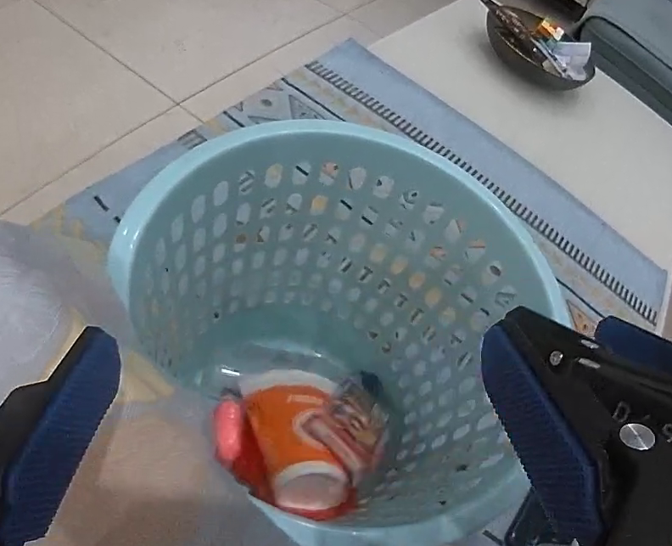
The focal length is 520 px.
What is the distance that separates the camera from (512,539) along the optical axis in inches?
18.16

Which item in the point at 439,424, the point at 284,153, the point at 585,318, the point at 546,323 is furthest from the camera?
the point at 585,318

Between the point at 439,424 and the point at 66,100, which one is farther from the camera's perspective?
the point at 66,100

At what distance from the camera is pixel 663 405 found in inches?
5.06

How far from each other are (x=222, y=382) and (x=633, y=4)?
182.6 centimetres

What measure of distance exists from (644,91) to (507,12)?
65.8cm

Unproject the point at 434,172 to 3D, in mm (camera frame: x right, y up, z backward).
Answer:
(68, 67, -348)

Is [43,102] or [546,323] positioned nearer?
[546,323]

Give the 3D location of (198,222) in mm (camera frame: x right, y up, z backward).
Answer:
(-83, 30, -311)

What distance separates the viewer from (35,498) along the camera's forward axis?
0.071 metres

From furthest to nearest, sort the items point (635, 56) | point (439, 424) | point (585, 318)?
point (635, 56), point (585, 318), point (439, 424)

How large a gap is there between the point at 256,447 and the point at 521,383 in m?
0.327

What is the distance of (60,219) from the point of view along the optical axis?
1.679 feet

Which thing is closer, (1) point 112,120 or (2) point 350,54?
(2) point 350,54

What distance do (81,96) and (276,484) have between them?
44.88 inches

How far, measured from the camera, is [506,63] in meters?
0.945

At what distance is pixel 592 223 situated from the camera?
0.761 m

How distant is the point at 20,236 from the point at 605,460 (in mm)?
178

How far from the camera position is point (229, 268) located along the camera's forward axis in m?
0.386

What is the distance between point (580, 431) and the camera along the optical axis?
0.079m

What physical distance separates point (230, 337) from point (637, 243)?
26.55 inches

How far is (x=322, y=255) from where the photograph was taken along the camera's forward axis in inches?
16.65

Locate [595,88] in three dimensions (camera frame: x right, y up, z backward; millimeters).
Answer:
(592, 391, -1021)
